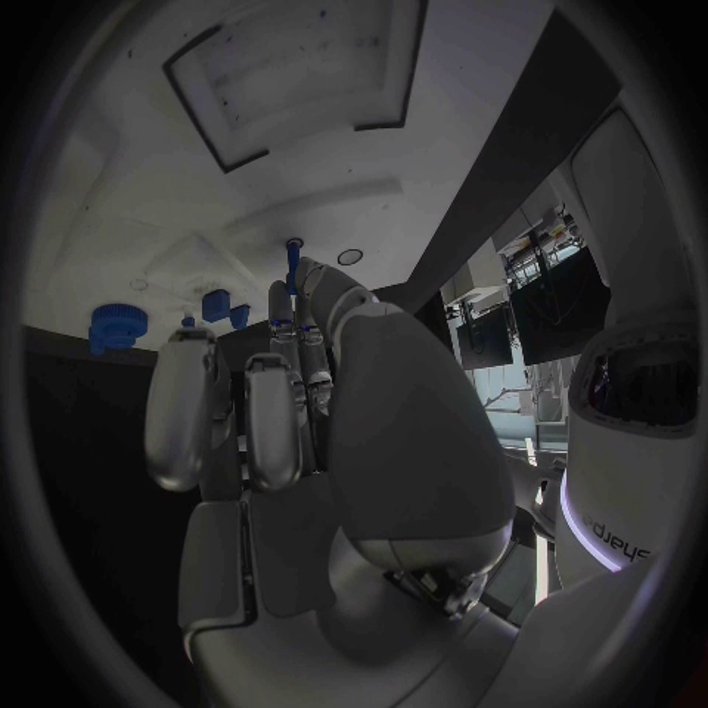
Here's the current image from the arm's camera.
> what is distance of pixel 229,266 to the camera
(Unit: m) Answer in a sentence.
From the lens, pixel 229,266 is about 0.123 m away.
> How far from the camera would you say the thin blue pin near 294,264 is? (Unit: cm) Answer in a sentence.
The thin blue pin near 294,264 lies at roughly 12.1 cm from the camera.
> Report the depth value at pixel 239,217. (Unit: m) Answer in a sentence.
The z-distance from the camera to pixel 239,217 is 0.092 m.
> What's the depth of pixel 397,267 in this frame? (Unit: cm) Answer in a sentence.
The distance from the camera to pixel 397,267 is 21.4 cm.
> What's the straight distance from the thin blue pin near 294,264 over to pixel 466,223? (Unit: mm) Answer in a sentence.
Measured point to point, the thin blue pin near 294,264 and pixel 466,223 are 163 mm apart.
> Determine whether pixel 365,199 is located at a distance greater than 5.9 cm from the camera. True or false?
True.
